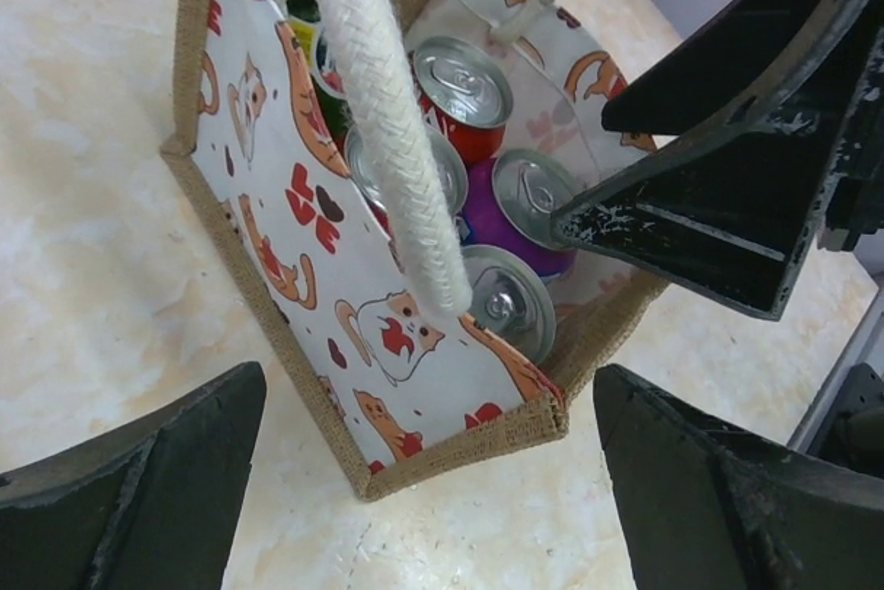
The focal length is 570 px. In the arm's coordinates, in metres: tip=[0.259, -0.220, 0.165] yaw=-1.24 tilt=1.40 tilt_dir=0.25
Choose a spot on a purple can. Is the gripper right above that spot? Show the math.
Purple can: pixel (520, 187)
Spot straight below the gripper: (300, 488)
Offset right in the picture ≈ 0.059 m
Offset up in the picture ≈ 0.113 m
Picture right, in the arm's axes = (cos(yaw), sin(yaw)) = (cos(-1.24), sin(-1.24)) = (0.325, -0.946)
Picture up, in the arm's axes = (-sin(yaw), cos(yaw)) = (0.946, 0.325)
Move = offset right × picture right + offset up × picture up = 0.059 × (0.325, -0.946) + 0.113 × (0.946, 0.325) = (0.126, -0.019) m
Goal = tip + move = (0.259, -0.220) + (0.126, -0.019) = (0.385, -0.239) m
Distance to move = √(0.126² + (-0.019)²) = 0.127 m
Lined up (within 0.02 m)? 0.127 ≥ 0.02, so no
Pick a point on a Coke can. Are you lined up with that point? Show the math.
Coke can: pixel (465, 92)
Spot straight below the gripper: (300, 488)
Offset right in the picture ≈ 0.030 m
Offset up in the picture ≈ 0.156 m
Picture right, in the arm's axes = (cos(yaw), sin(yaw)) = (cos(-1.24), sin(-1.24)) = (0.325, -0.946)
Picture up, in the arm's axes = (-sin(yaw), cos(yaw)) = (0.946, 0.325)
Move = offset right × picture right + offset up × picture up = 0.030 × (0.325, -0.946) + 0.156 × (0.946, 0.325) = (0.157, 0.022) m
Goal = tip + move = (0.259, -0.220) + (0.157, 0.022) = (0.416, -0.198) m
Distance to move = √(0.157² + 0.022²) = 0.159 m
Lined up (within 0.02 m)? 0.159 ≥ 0.02, so no
